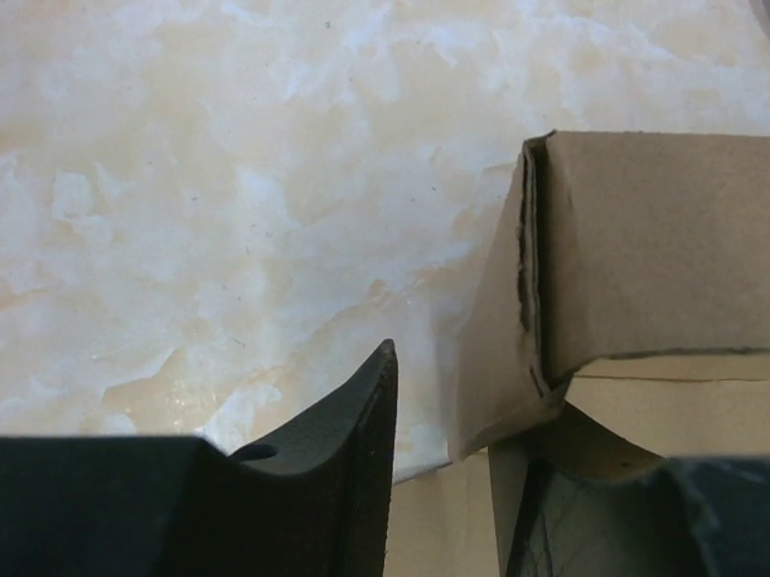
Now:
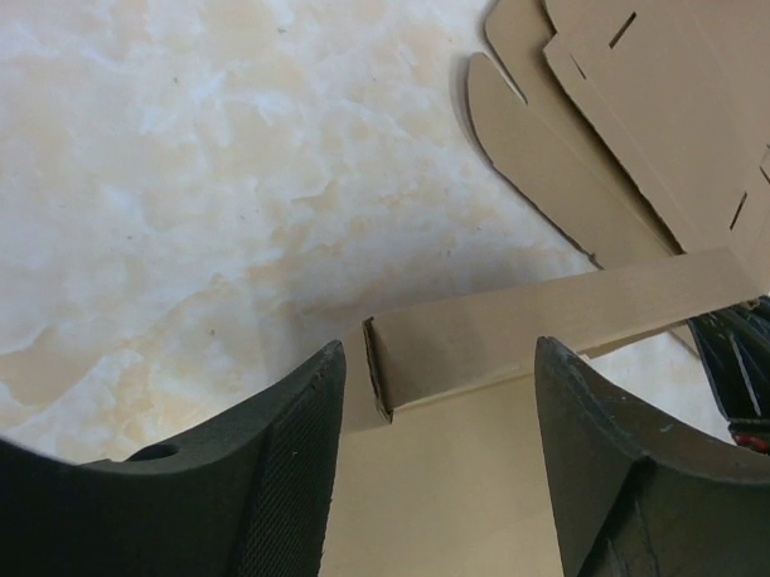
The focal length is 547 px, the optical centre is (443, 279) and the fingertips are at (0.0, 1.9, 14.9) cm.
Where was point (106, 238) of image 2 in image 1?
[242, 237]
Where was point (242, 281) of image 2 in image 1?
[412, 290]
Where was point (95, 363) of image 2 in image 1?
[225, 399]
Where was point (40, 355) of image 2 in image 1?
[167, 386]
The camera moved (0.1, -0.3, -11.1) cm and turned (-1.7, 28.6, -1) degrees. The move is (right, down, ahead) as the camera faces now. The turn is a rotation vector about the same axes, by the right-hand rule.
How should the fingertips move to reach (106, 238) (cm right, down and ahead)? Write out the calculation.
In image 1: (242, 237)
Lens distortion: small
Corrected for the turn = (242, 237) rotated by (1.7, -28.6, 1) degrees = (-182, 191)
Parallax in x = -182 - 106 = -288 px
Pixels from centre = -182 - 443 = -625 px
Depth = (focal length * move right - pixels from centre * move ahead) / parallax = (547 * 0.1 - (-625) * (-11.1)) / (-288) = (54.7 - 6937.5) / (-288) = -6882.8 / (-288) = 23.9 cm
Right of the camera ≈ -14.9 cm
Down from the camera ≈ -1.8 cm
Offset = (right, down, depth) - fingertips = (-14.9, -1.8, 23.9) - (0.0, 1.9, 14.9) = (-14.9, -3.7, 9.0) cm
Between the fingers? no
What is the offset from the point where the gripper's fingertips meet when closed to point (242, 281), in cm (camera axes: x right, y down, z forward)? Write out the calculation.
In image 1: (412, 290)
Lens distortion: small
Corrected for the turn = (412, 290) rotated by (1.7, -28.6, 1) degrees = (103, 271)
Parallax in x = 103 - 242 = -139 px
Pixels from centre = 103 - 443 = -340 px
Depth = (focal length * move right - pixels from centre * move ahead) / parallax = (547 * 0.1 - (-340) * (-11.1)) / (-139) = (54.7 - 3774) / (-139) = -3719.3 / (-139) = 26.8 cm
Right of the camera = (x - centre x) * depth / focal length = (242 - 443) * 26.8 / 547 = -9.8 cm
Down from the camera = (y - centre y) * depth / focal length = (281 - 279) * 26.8 / 547 = 0.1 cm
Offset = (right, down, depth) - fingertips = (-9.8, 0.1, 26.8) - (0.0, 1.9, 14.9) = (-9.8, -1.8, 11.9) cm
Between the fingers? no
